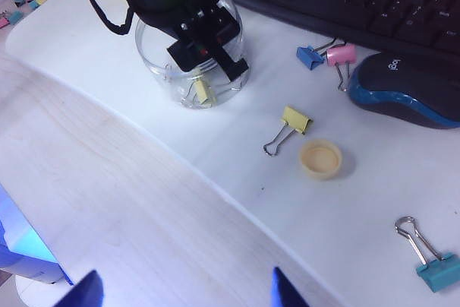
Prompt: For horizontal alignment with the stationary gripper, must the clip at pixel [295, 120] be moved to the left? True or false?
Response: True.

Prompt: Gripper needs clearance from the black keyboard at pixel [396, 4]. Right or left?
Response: left

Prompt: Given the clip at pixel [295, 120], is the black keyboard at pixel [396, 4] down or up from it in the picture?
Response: up

